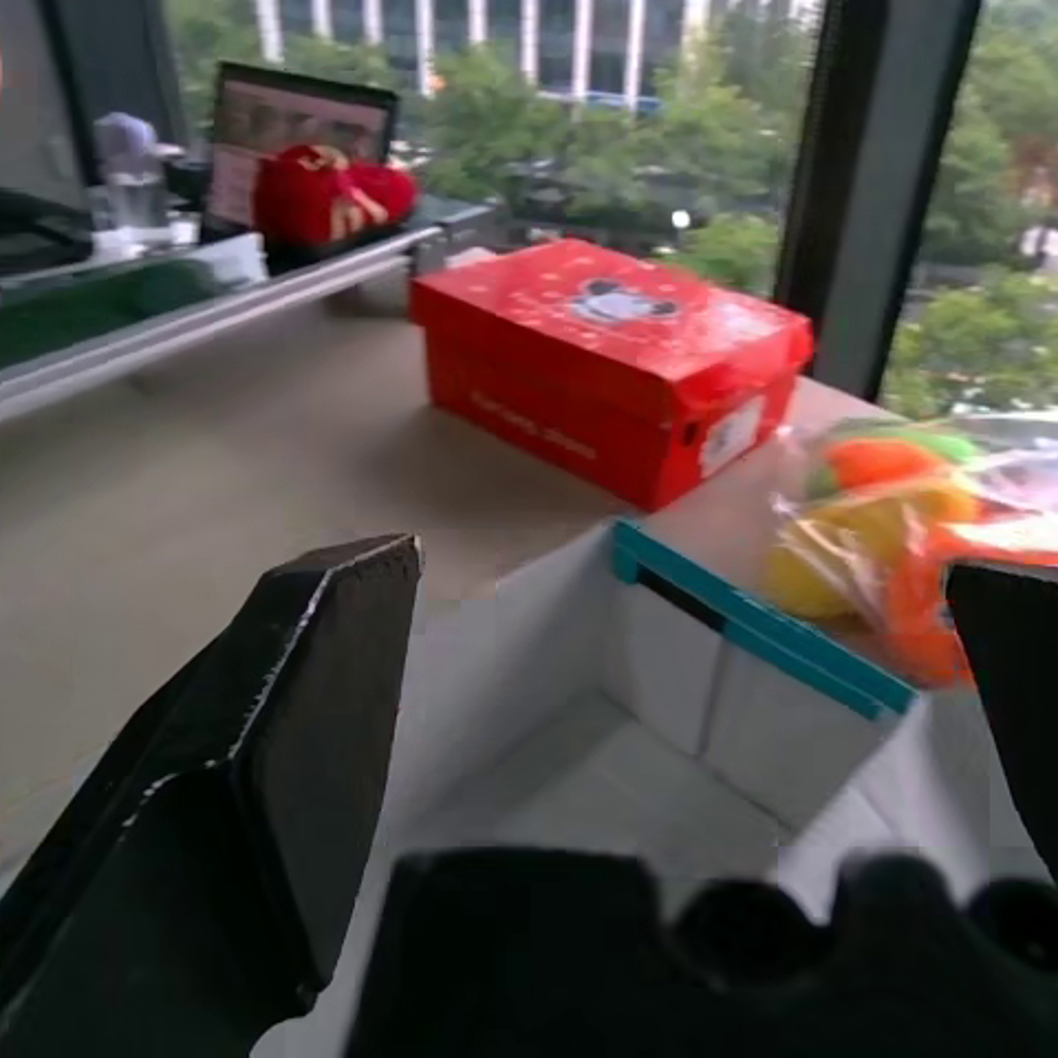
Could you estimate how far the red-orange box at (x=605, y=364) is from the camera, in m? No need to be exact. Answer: 0.48 m
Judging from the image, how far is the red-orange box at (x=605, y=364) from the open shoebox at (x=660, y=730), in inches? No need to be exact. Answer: 9 in
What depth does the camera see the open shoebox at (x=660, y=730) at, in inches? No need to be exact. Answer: 13 in
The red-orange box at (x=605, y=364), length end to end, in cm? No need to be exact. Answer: 25 cm
